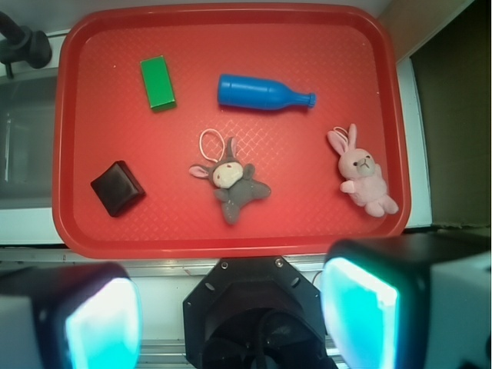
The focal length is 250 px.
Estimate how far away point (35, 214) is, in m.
0.303
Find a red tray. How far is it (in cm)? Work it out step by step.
Pixel: (231, 239)
Edges: (55, 135), (402, 124)
Size in the image = sqrt((402 - 55)**2 + (135 - 124)**2) = 347 px
Actual size ~ 41.9 cm
Depth = focal length * actual size / size in the image = 250 * 41.9 / 347 = 30.2 cm
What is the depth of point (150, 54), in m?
0.309
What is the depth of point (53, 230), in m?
0.301
